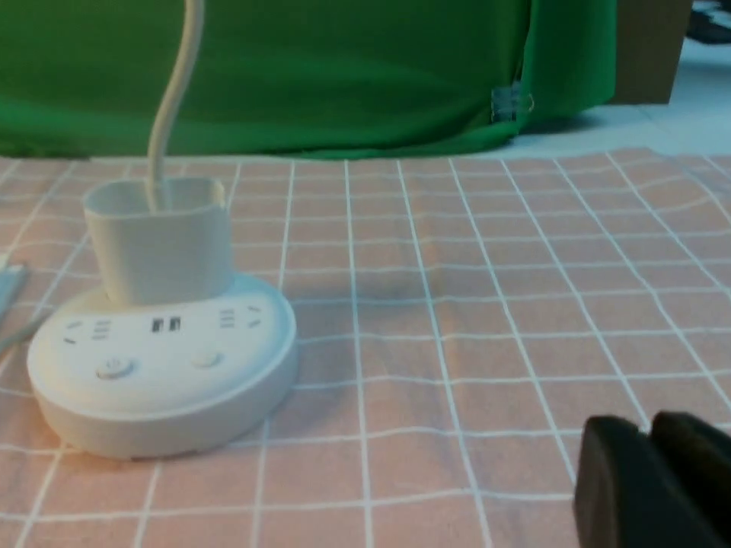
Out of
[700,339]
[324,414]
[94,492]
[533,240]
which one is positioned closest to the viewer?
[94,492]

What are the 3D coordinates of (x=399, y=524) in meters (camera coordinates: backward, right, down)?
(-0.291, 0.014, 0.106)

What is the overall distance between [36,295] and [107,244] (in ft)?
0.34

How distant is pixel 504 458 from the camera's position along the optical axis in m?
0.32

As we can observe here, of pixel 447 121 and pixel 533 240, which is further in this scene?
pixel 447 121

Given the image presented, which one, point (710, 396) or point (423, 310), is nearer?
point (710, 396)

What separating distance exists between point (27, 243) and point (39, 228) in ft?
0.07

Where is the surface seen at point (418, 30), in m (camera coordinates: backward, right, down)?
(-0.599, 0.046, -0.209)

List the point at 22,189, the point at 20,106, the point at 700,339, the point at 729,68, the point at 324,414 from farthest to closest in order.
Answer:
the point at 729,68 → the point at 20,106 → the point at 22,189 → the point at 700,339 → the point at 324,414

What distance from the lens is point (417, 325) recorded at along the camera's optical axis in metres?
0.41

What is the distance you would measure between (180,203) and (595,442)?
31.0 centimetres

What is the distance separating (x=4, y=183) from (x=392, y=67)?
333mm

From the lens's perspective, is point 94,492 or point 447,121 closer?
point 94,492

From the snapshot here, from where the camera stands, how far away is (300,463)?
1.050 ft

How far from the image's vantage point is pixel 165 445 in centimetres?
31.7

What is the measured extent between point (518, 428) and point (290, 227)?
243 mm

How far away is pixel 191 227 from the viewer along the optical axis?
14.08 inches

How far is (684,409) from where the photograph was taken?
350mm

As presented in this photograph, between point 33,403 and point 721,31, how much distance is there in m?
1.05

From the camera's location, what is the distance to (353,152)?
0.62m

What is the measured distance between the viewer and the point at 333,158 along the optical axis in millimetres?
619

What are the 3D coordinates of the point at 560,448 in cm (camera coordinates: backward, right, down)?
(-32.8, 9.4, 8.4)

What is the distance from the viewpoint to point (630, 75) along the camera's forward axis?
0.73 meters
